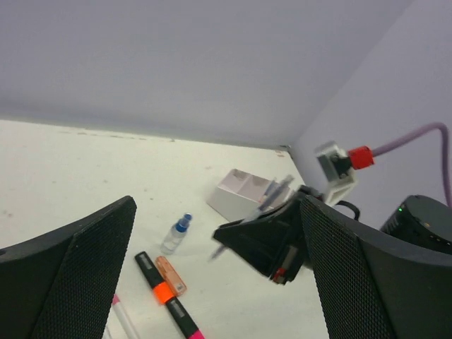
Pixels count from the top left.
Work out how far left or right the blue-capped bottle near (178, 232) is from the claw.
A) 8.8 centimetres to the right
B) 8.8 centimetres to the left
B) 8.8 centimetres to the left

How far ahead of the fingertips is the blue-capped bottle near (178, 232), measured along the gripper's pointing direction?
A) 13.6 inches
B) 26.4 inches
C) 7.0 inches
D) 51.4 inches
C) 7.0 inches

